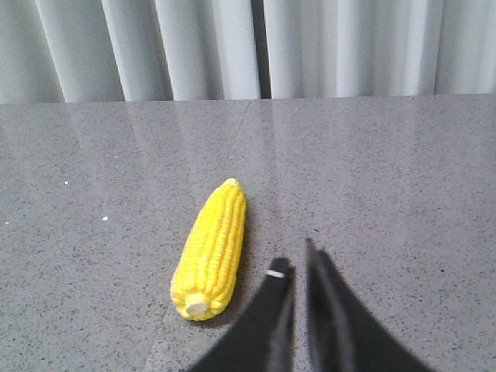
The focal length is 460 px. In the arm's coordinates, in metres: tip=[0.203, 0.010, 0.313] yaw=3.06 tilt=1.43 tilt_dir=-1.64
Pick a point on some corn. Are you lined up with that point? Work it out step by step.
Corn: pixel (202, 282)
Spot straight below the gripper: (305, 294)
Gap right in the picture ≈ -0.088 m
Gap up in the picture ≈ 0.178 m
Picture right, in the arm's axes = (cos(yaw), sin(yaw)) = (cos(3.06), sin(3.06)) = (-0.997, 0.082)
Picture up, in the arm's axes = (-sin(yaw), cos(yaw)) = (-0.082, -0.997)
Move = gap right × picture right + gap up × picture up = -0.088 × (-0.997, 0.082) + 0.178 × (-0.082, -0.997) = (0.073, -0.185) m
Goal = tip + move = (0.203, 0.010) + (0.073, -0.185) = (0.276, -0.175) m
Length of the move = √(0.073² + (-0.185)²) = 0.199 m
Lined up (within 0.02 m)? 0.199 ≥ 0.02, so no
